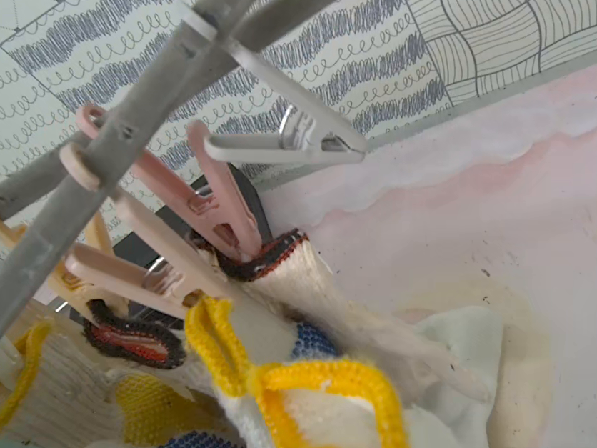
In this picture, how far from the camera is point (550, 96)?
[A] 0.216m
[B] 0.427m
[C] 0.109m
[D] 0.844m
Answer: B
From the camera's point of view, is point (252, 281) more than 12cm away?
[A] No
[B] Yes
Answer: B
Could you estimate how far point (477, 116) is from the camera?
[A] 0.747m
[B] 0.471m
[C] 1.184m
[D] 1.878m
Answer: B
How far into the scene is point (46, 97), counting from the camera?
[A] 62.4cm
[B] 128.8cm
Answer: A
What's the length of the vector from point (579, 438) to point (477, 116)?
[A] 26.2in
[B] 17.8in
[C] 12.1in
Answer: C
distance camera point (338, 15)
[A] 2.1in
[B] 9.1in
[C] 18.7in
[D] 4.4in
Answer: C
